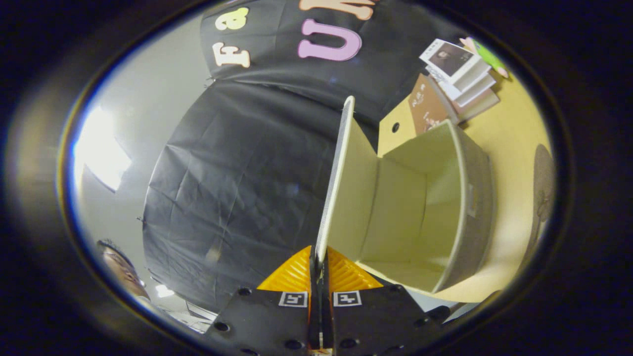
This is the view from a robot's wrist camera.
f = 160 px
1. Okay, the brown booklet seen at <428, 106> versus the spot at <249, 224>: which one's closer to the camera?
The brown booklet seen at <428, 106>
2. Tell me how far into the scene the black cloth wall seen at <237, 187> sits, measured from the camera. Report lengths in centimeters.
About 76.5 centimeters
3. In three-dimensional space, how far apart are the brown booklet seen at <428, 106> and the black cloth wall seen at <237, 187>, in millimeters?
About 904 millimeters
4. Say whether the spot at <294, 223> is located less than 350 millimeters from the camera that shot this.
Nope
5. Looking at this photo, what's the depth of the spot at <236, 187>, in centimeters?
About 76.4 centimeters
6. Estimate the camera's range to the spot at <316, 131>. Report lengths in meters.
About 0.944 meters
